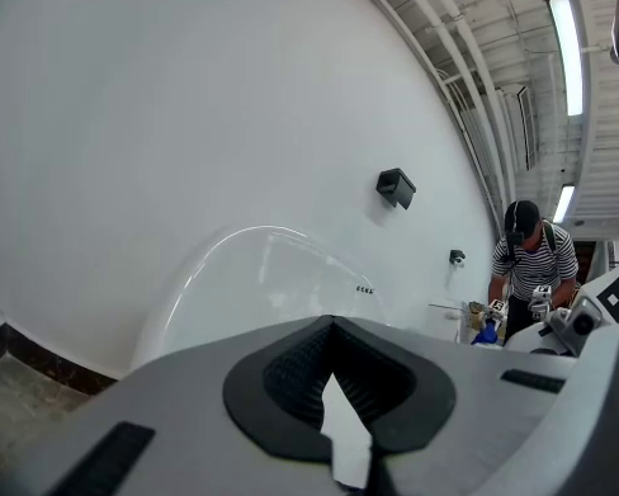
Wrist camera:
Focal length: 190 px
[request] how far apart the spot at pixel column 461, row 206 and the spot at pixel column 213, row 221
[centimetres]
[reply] Approximately 194.5 cm.
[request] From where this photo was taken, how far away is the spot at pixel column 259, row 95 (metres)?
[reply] Approximately 0.521 m.
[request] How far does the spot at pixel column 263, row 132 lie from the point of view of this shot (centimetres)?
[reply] Approximately 54.7 cm.
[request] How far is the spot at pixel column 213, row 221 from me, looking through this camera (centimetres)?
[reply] Approximately 50.2 cm.
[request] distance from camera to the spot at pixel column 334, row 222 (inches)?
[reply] Approximately 28.0 in.
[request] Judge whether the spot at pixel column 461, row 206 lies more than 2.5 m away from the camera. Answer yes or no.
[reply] No.
